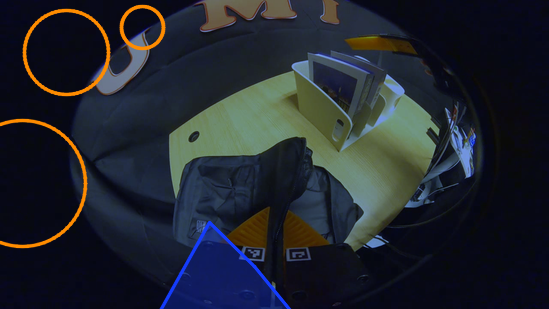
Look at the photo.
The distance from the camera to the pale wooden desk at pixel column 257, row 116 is 46.4 centimeters.
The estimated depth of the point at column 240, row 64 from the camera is 41.1 centimeters.
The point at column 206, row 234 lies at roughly 23.9 centimeters from the camera.
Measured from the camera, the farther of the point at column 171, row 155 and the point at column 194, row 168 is the point at column 171, row 155.
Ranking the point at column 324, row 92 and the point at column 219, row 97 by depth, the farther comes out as the point at column 219, row 97.
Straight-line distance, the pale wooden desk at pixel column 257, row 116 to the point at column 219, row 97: 22.9 centimeters.
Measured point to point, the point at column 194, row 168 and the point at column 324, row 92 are 39.0 centimeters apart.
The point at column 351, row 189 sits 30.6 centimeters from the camera.
